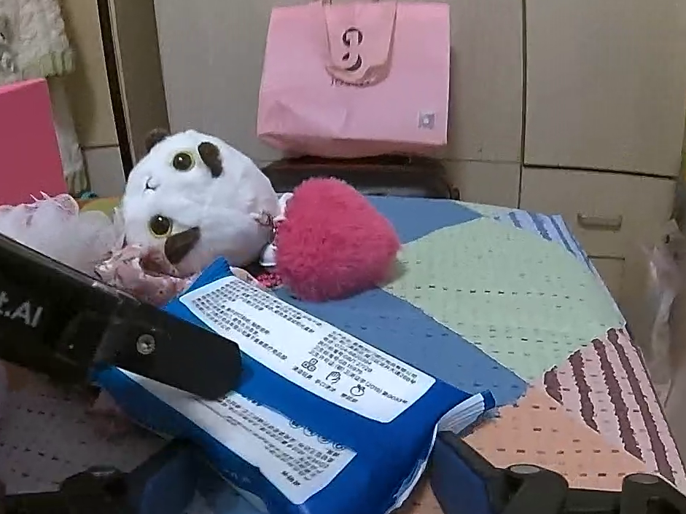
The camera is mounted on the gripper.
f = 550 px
Cutting a taut straight cable from the camera to each object, which object, the white panda plush or the blue wipes pack, gets the shorter cable?
A) the blue wipes pack
B) the white panda plush
Answer: A
A puck slides from the white panda plush horizontally toward the left border of the image. Will it go over the image's central vertical line?
A) no
B) yes
Answer: A
If you ran np.flipud on the photo, which side would the white panda plush appear on, right or left?
A) right
B) left
Answer: B
To make the pink fuzzy toy as far from the camera as the blue wipes pack, which way would the pink fuzzy toy need to move, toward the camera or away from the camera?
A) toward the camera
B) away from the camera
Answer: A
If a banner gradually covered the image from the top down, which of the blue wipes pack or the white panda plush would be hidden first?
A) the blue wipes pack
B) the white panda plush
Answer: B
